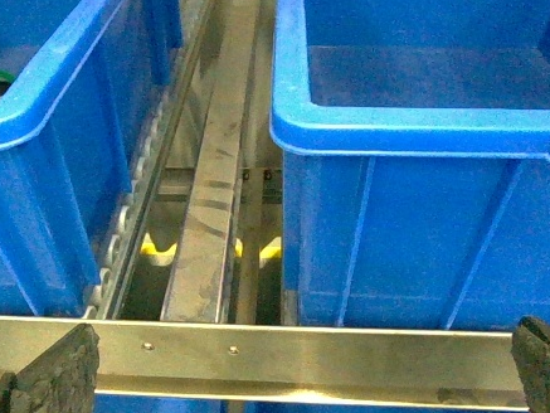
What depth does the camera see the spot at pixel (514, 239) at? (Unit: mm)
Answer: 259 millimetres
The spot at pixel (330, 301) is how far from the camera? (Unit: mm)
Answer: 303 millimetres
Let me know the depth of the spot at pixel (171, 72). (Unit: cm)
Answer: 55.9 centimetres
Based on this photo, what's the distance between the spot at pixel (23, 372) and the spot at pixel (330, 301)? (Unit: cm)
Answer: 23.8 centimetres
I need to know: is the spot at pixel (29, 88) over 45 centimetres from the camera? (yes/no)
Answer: no
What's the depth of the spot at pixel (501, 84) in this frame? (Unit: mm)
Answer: 582 millimetres
